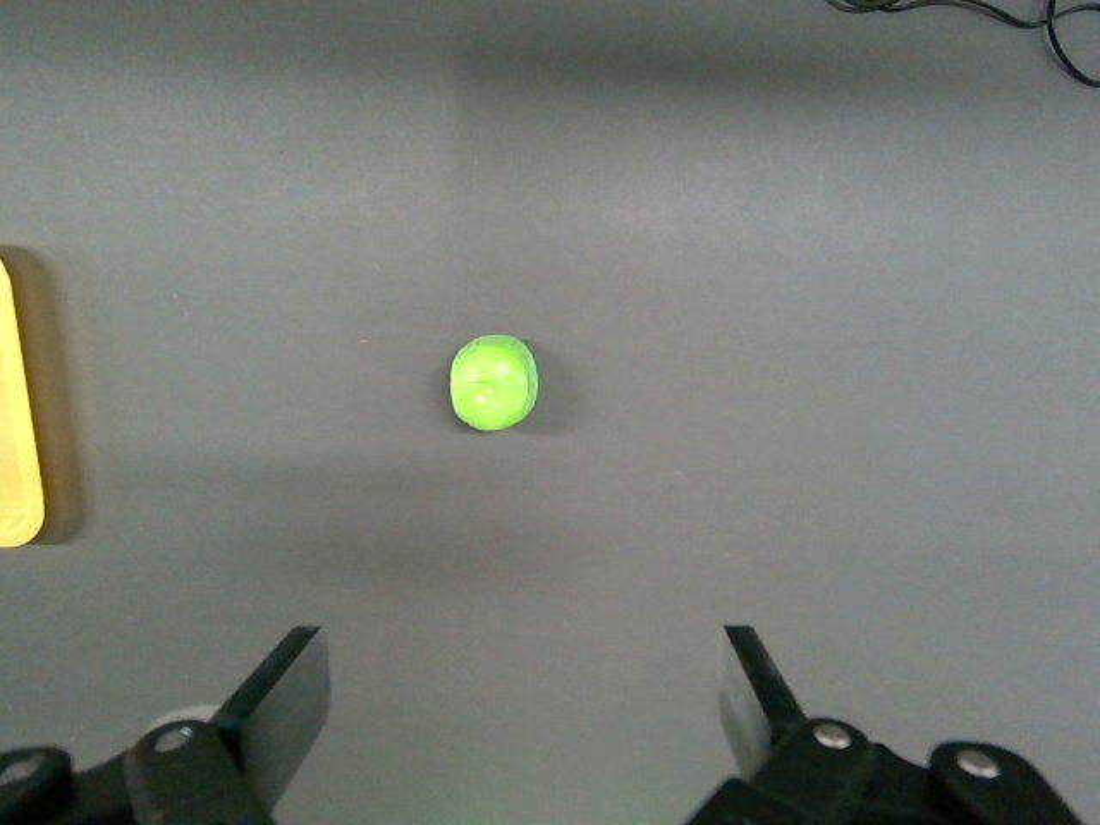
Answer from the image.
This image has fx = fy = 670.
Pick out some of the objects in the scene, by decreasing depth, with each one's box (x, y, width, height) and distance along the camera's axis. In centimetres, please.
- yellow plastic tray: [0, 261, 45, 287]; 59.1 cm
- green ball: [450, 335, 88, 96]; 49.7 cm

